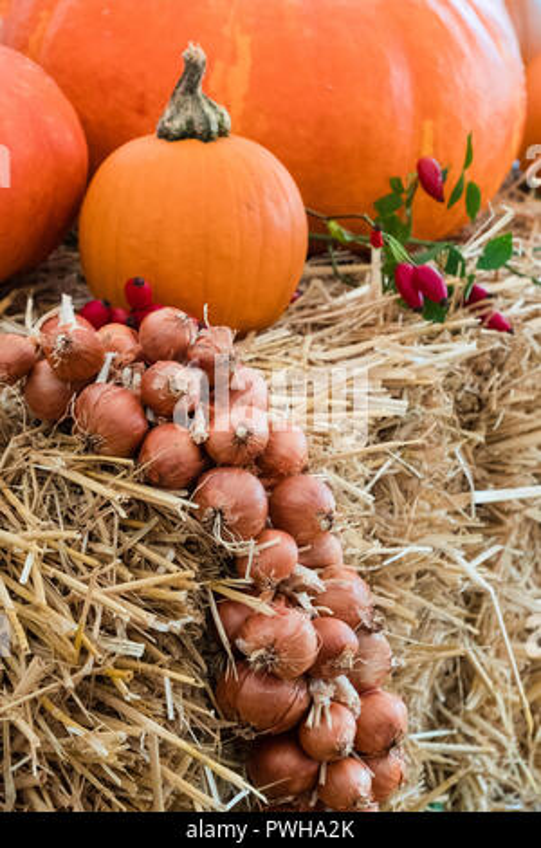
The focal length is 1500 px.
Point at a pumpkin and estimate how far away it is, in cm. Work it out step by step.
Pixel: (195, 215)
Opposite edges: (137, 139), (275, 320)
Size in pixels = sqrt((275 - 137)**2 + (320 - 139)**2) = 228 px
True size ~ 15.1 cm
Distance = focal length * true size / size in pixels = 1500 * 15.1 / 228 = 99.3 cm
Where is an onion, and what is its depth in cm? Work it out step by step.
Pixel: (262, 699)
Opposite edges: (217, 688), (307, 709)
Size in pixels = sqrt((307 - 217)**2 + (709 - 688)**2) = 92 px
True size ~ 5.0 cm
Distance = focal length * true size / size in pixels = 1500 * 5.0 / 92 = 81.5 cm
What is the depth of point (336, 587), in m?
0.846
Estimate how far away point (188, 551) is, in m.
0.830
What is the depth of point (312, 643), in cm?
80.0
